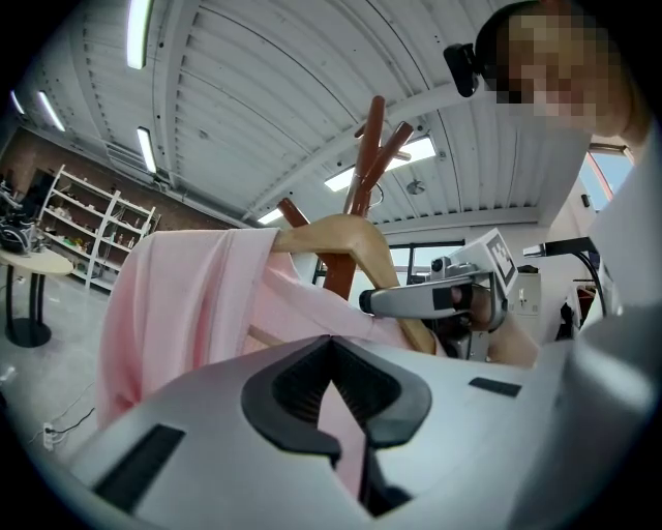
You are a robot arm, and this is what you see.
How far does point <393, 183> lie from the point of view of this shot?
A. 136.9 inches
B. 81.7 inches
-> B.
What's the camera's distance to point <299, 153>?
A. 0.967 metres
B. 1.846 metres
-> B.
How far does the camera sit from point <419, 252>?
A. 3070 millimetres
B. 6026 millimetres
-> A.
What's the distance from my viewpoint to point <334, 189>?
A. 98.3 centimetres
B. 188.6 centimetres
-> B.
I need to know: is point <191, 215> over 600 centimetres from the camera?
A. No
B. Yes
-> A.
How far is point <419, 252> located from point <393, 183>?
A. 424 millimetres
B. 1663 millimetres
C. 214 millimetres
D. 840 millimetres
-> B.
